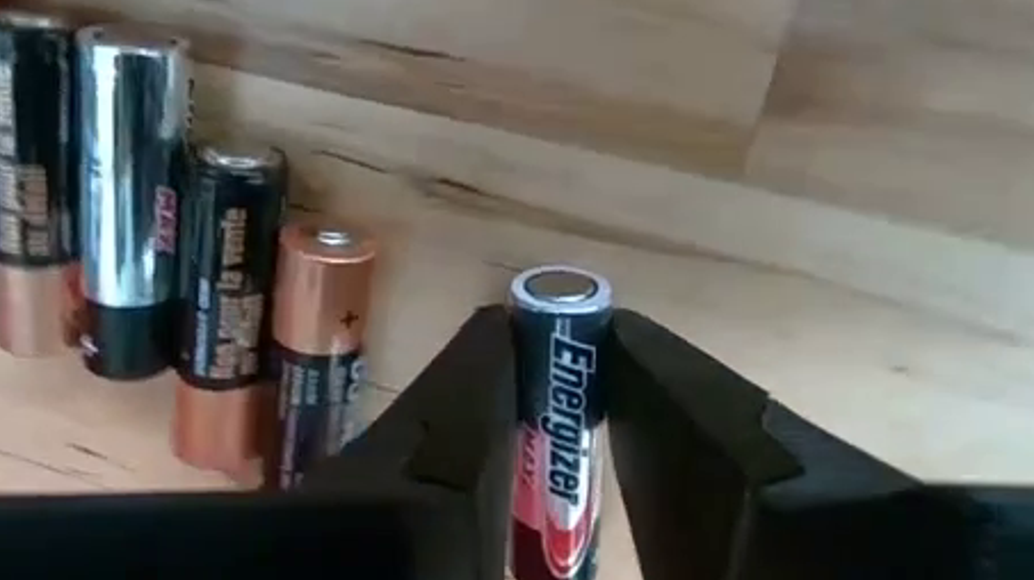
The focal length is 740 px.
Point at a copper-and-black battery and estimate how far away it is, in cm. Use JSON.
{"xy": [327, 252], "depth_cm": 10.0}
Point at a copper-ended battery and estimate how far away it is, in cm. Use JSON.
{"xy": [26, 39], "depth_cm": 9.4}
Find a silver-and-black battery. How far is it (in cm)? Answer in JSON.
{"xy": [133, 85], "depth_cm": 9.3}
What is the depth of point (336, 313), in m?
0.102
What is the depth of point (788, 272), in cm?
10.5
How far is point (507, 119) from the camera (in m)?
0.101
